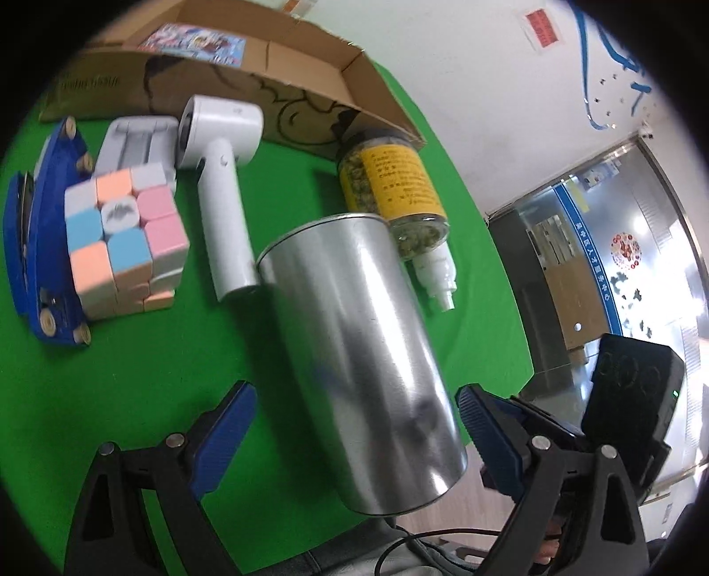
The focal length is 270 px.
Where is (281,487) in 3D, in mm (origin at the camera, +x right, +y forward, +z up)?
(-48, 142, -117)

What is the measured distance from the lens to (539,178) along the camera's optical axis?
4.893ft

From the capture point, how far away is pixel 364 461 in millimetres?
120

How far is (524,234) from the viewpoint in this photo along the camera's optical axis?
1796 millimetres

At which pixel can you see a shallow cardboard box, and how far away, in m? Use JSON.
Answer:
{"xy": [309, 102], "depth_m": 0.188}

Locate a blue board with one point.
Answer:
[40,247]

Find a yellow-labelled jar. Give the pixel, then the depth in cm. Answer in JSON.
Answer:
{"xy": [394, 186], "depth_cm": 21.3}

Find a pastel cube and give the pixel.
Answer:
(124, 239)

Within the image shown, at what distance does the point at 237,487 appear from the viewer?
12.5cm

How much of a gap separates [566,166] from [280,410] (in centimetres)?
222.4

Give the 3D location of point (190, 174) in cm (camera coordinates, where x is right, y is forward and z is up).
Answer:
(-12.6, 16.3, 9.9)

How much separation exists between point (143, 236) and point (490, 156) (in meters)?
1.701

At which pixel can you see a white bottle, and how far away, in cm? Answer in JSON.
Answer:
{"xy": [437, 275], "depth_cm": 27.4}

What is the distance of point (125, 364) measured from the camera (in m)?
0.108

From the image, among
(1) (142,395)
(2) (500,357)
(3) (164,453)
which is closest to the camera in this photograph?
(3) (164,453)

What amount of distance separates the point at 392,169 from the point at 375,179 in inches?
0.70

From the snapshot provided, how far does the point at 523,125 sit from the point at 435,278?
1.440 metres

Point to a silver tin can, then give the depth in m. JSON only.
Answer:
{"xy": [364, 367], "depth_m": 0.126}

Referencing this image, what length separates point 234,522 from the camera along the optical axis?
11.3 cm

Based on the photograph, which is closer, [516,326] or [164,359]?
[164,359]

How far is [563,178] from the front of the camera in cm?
142.8

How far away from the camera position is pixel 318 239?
13.2 cm

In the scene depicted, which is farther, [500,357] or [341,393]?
[500,357]
